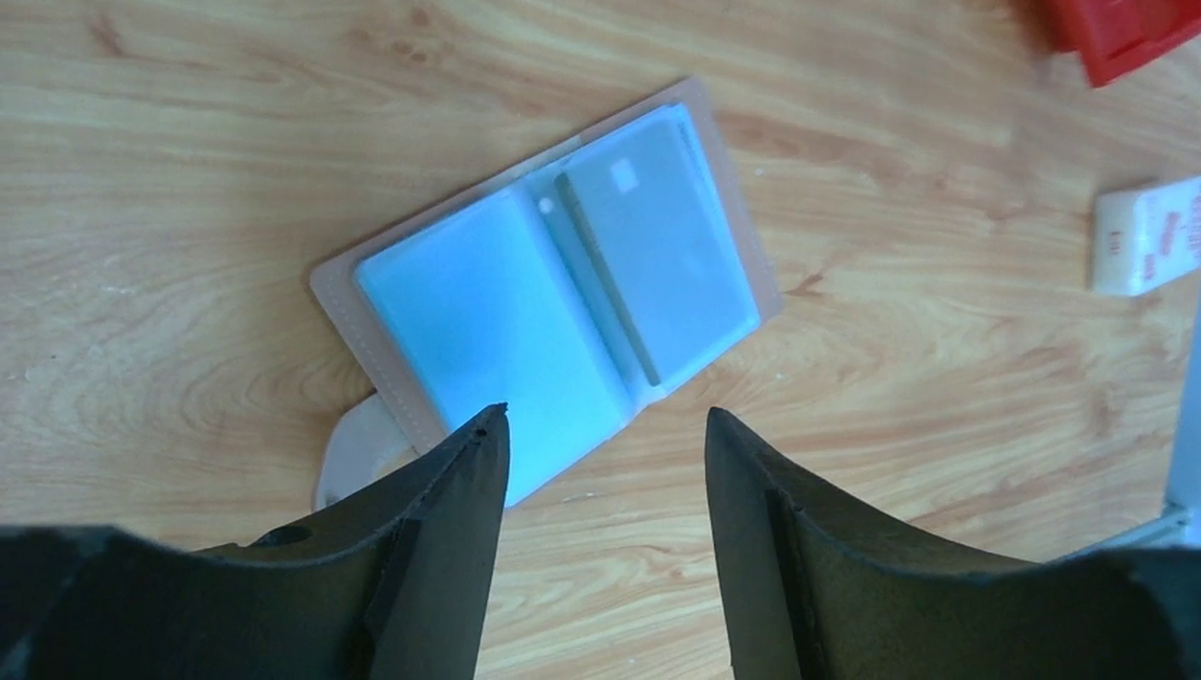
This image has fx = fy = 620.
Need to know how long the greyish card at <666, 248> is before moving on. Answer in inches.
3.5

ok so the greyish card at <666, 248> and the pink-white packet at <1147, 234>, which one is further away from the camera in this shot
pink-white packet

